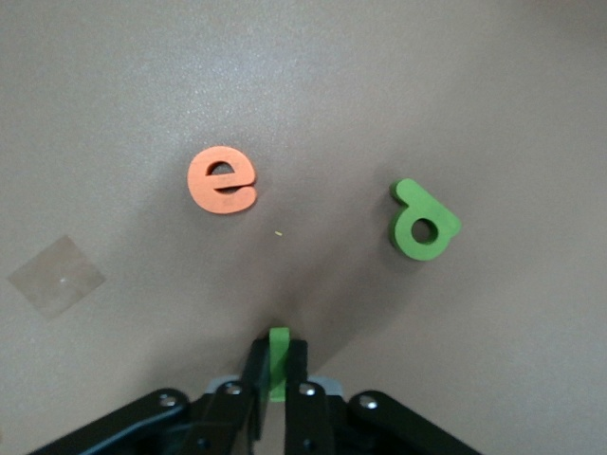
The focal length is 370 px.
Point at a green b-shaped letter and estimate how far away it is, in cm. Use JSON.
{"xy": [422, 208], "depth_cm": 14.6}
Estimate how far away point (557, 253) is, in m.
0.161
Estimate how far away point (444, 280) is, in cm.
15.9
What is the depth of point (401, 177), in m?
0.151
